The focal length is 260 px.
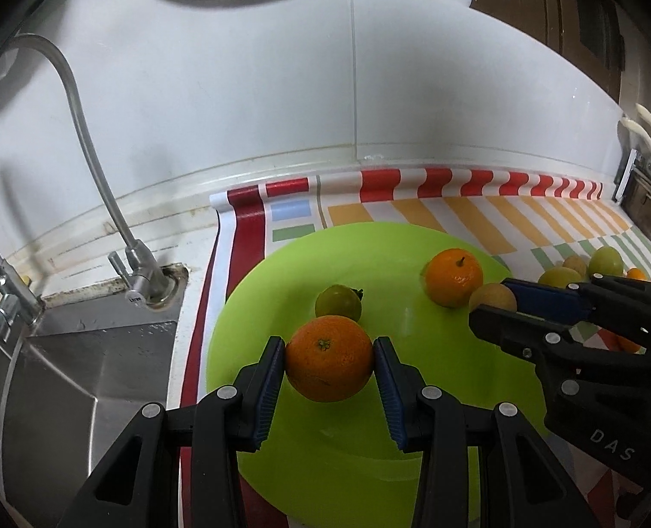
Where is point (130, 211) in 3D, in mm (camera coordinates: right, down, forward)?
(-230, -65, 244)

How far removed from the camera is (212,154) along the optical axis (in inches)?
9.44

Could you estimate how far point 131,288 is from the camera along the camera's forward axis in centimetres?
17.5

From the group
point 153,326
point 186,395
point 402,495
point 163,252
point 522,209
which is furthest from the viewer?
point 522,209

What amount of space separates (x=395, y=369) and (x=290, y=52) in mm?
261

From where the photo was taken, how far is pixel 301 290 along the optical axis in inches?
7.27

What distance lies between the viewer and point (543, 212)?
0.907 ft

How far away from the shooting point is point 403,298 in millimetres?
181

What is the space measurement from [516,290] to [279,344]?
0.130 meters

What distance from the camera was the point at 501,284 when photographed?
121mm

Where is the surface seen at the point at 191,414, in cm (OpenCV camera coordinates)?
(-4.5, 5.0, 6.9)

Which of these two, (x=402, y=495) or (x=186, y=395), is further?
(x=186, y=395)

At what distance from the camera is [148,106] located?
18.4 cm

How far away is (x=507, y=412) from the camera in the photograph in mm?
59

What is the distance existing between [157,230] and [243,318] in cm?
19.3

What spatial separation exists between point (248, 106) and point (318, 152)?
3.51 inches

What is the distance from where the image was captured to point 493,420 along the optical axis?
60mm

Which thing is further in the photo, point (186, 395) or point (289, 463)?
point (186, 395)

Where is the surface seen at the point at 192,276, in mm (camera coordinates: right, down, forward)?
(-122, 11, 221)

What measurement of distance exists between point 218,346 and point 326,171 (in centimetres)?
19.5

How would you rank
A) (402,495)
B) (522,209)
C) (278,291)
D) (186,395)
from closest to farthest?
(402,495), (186,395), (278,291), (522,209)

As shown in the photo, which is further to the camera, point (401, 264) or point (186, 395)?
point (401, 264)

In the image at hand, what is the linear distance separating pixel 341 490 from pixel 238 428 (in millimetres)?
66
